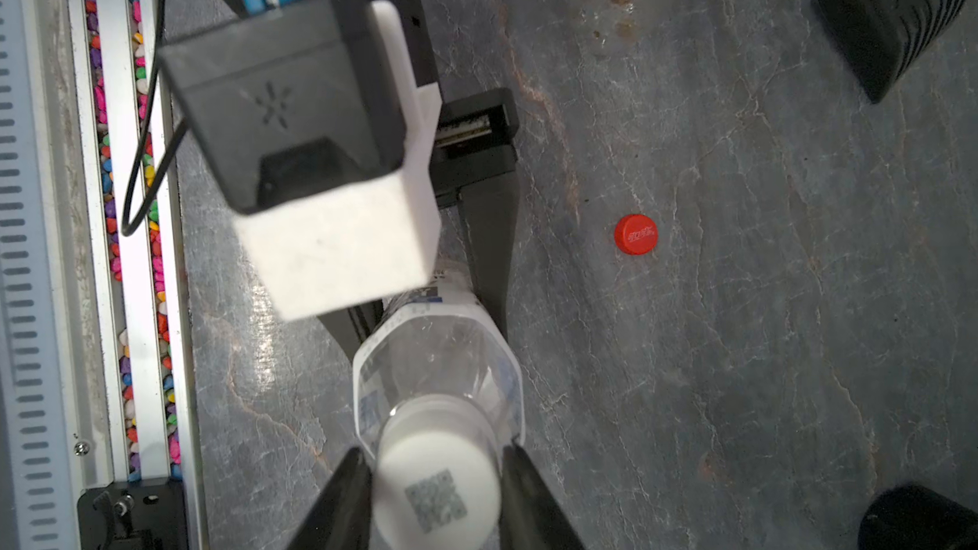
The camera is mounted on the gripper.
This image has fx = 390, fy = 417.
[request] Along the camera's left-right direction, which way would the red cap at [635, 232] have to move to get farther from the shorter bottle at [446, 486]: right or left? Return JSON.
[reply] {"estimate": "right"}
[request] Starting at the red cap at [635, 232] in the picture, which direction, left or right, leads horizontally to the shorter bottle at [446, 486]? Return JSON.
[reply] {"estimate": "left"}
